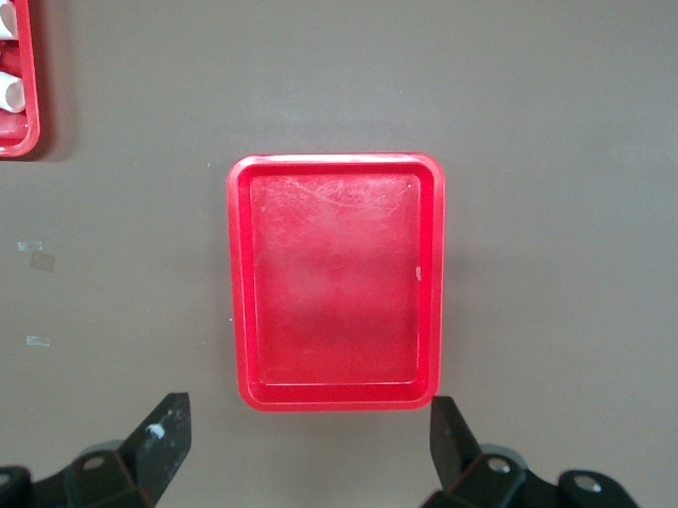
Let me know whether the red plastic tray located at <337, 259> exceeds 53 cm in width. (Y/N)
N
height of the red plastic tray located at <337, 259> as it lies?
3 cm
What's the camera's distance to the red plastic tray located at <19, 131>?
51 cm
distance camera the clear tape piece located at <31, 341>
56 cm
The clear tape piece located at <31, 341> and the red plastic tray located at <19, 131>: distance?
28 cm
